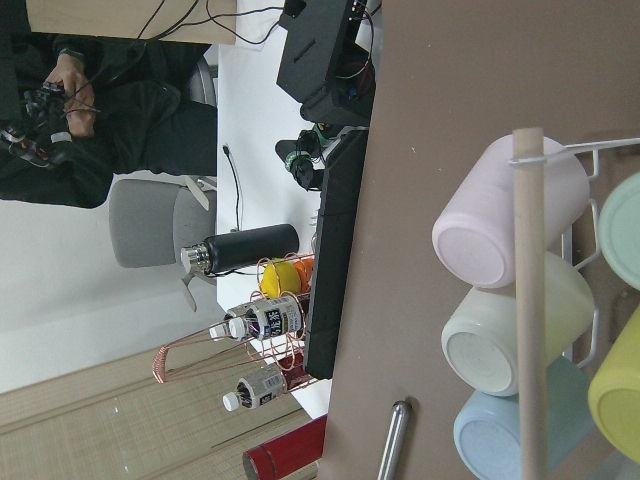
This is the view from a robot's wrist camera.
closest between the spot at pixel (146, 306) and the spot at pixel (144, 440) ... The spot at pixel (144, 440).
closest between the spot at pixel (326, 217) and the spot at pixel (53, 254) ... The spot at pixel (326, 217).
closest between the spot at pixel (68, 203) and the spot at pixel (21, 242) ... The spot at pixel (68, 203).
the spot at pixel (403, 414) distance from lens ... 0.58 meters.
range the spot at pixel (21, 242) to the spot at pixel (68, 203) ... 1.08 meters.
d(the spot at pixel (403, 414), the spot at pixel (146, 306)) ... 2.34 meters.
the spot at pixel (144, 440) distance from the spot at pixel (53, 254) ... 1.13 meters.
